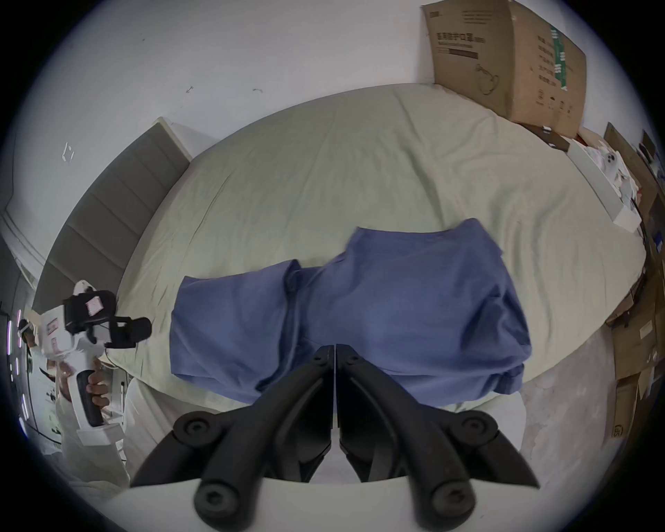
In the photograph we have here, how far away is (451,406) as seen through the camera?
150 millimetres

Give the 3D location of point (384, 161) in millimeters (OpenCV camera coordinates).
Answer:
(117, -237, 395)

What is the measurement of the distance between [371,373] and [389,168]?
40.8 cm

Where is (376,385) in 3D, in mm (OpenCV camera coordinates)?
(17, 46, 66)

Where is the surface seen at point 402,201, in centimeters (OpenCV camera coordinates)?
(12.1, -11.1, 31.1)

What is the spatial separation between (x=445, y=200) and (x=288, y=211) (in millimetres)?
298

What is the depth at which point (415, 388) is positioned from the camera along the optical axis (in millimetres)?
164

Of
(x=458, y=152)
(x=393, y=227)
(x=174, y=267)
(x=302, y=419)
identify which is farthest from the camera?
(x=174, y=267)

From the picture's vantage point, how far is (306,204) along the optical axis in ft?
1.25

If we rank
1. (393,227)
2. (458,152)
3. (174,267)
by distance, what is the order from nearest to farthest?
(393,227) < (458,152) < (174,267)

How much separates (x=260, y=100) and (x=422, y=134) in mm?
881

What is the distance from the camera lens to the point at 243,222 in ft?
1.36

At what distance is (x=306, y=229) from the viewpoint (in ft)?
1.11

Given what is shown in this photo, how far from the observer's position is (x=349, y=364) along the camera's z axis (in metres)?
0.08

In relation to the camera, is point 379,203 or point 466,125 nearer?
point 379,203

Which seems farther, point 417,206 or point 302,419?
point 417,206

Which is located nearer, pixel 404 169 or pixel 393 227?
pixel 393 227

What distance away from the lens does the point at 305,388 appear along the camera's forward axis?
0.07 meters

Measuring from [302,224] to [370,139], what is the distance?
33.5 centimetres

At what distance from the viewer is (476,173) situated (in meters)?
0.30

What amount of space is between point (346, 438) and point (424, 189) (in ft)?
1.20

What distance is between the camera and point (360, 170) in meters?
0.40

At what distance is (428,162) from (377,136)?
0.638 ft
